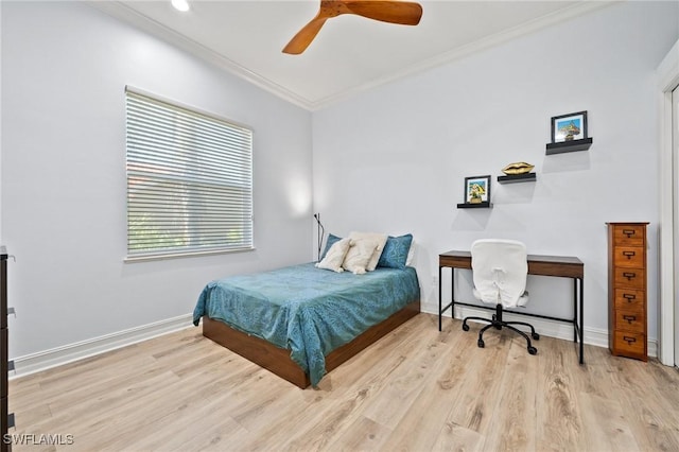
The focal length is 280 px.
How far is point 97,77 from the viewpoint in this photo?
2383 mm

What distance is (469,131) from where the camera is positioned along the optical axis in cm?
309

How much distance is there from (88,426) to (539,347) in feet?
10.7

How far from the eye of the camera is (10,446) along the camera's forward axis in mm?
1153

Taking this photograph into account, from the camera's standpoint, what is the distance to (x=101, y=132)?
7.91ft

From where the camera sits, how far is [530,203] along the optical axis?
2.75 meters

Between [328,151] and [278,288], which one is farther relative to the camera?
[328,151]

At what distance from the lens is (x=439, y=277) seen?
2957 millimetres

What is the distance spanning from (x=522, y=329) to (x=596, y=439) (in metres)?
1.48

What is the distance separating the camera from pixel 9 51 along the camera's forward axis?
201 centimetres

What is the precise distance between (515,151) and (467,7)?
140 cm

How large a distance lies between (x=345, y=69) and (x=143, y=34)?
2.13 meters

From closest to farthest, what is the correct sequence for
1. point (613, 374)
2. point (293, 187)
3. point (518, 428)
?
point (518, 428) → point (613, 374) → point (293, 187)

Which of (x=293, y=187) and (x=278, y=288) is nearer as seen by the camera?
(x=278, y=288)

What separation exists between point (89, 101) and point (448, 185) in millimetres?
3532

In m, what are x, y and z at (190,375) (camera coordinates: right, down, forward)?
(-1.10, 1.10, 2.04)

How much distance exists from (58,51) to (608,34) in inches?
180

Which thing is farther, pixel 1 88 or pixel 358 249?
pixel 358 249

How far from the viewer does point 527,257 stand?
255 centimetres

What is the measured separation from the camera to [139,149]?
2.64 meters

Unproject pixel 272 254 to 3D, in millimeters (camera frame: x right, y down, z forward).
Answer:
(-942, 393, 3891)

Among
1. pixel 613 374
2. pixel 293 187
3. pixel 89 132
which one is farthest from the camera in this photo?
pixel 293 187

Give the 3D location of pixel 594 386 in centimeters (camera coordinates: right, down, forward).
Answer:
(168, 106, 183)
